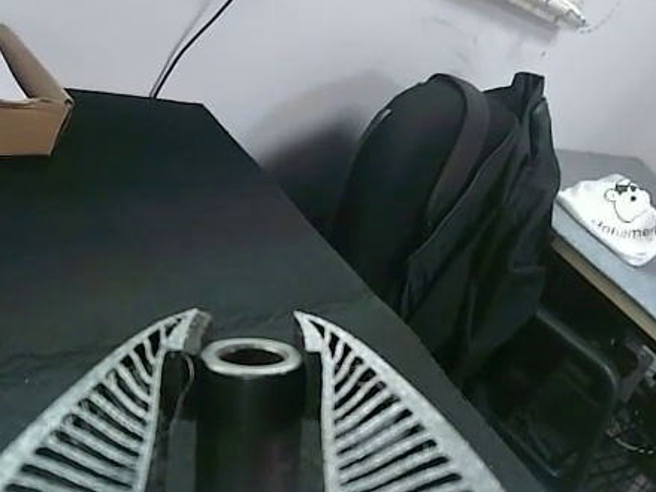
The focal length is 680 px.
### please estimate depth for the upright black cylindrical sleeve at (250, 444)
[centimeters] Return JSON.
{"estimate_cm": 11.8}

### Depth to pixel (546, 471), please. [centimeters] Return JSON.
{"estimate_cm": 118.3}

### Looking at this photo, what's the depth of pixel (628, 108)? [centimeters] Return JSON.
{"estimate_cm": 167.4}

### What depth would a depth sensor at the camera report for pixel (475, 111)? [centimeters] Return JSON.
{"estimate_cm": 91.1}

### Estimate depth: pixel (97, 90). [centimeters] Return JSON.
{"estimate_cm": 64.4}

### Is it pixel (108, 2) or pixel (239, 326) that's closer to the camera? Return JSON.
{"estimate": "pixel (239, 326)"}

